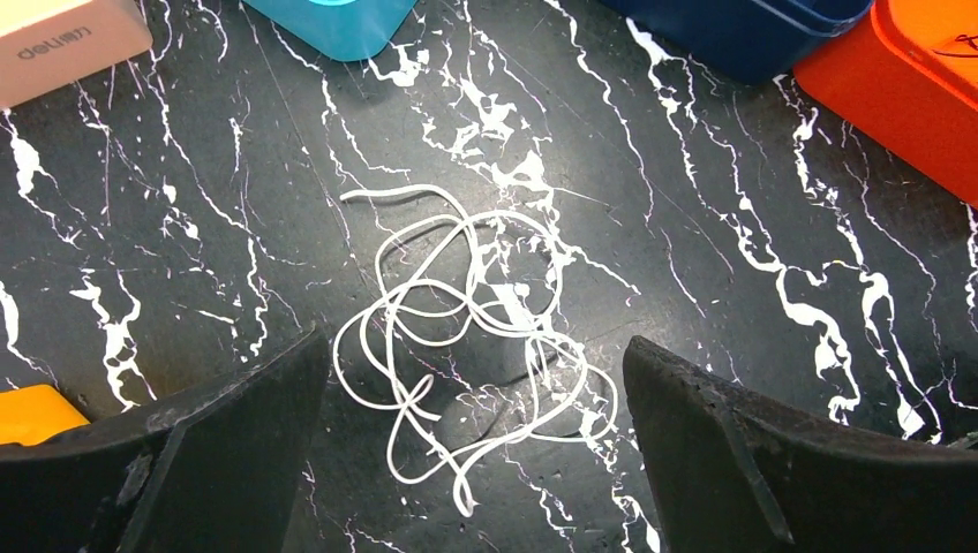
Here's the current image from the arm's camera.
Q1. Sideways adjustment for the orange tray @ [890, 75]? No need to be exact.
A1. The lateral offset of the orange tray @ [890, 75] from the gripper fingertips is 20 cm to the right.

Q2. The dark blue bin @ [749, 37] is on the left or the right of the end effector?
A2. Aligning the TCP with the dark blue bin @ [749, 37] requires a shift to the right.

Q3. Would the orange tray @ [890, 75] remain out ahead of the end effector after it moves 9 cm forward? (yes/no)
A3. yes

Q4. Measured only along the gripper's pointing direction, how far away from the fingertips is the dark blue bin @ [749, 37]? No need to be exact.
A4. Along the tool axis, the dark blue bin @ [749, 37] sits beyond the tool tip by 17 cm.

Q5. Suppose you drive the end effector forward by 8 cm. Would you still come up short of the teal bin @ [347, 28]? (yes/no)
A5. yes

Q6. For alignment with the teal bin @ [347, 28], what lateral step should the arm take? No need to be exact.
A6. The left-right offset of the teal bin @ [347, 28] with respect to the end effector is 6 cm to the left.

